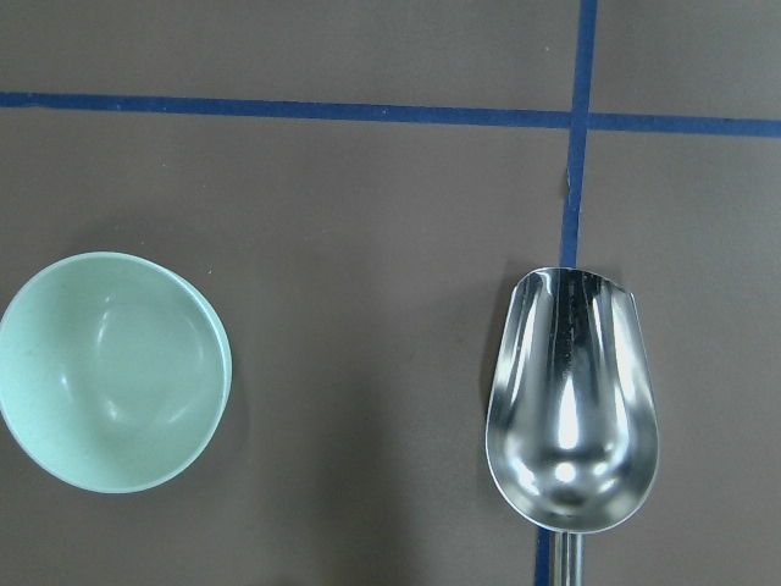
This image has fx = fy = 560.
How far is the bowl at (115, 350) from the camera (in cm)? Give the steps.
Real size ≈ 14.0 cm
Opposite edges: (115, 253), (115, 492)
Size in pixels = 492 - 253 = 239 px
Depth = focal length × real size / size in pixels = 560 × 14.0 / 239 = 32.8 cm
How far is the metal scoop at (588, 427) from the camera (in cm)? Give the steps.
Real size ≈ 9.7 cm
Opposite edges: (487, 427), (657, 427)
Size in pixels = 657 - 487 = 170 px
Depth = focal length × real size / size in pixels = 560 × 9.7 / 170 = 32.0 cm
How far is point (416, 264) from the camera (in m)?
0.35
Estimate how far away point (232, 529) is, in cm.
37.3
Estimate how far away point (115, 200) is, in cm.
36.3
